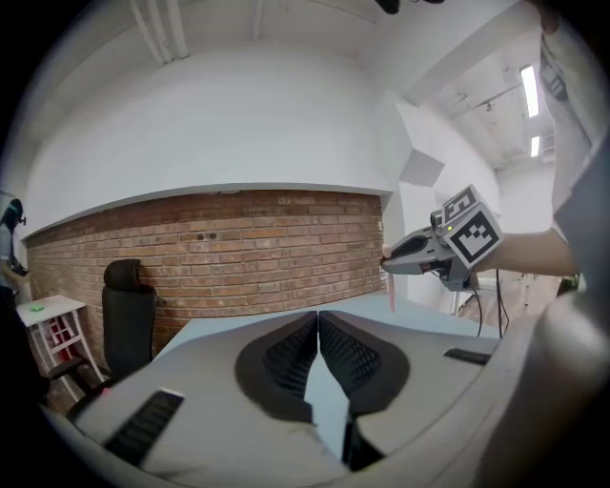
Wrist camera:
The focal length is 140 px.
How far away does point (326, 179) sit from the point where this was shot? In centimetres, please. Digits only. 68.8
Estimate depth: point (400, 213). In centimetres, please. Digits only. 79.3
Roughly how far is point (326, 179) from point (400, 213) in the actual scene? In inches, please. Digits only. 19.9
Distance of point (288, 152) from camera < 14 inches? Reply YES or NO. NO.
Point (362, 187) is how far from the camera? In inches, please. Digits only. 29.2
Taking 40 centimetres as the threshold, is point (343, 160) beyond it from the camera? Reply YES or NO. YES.
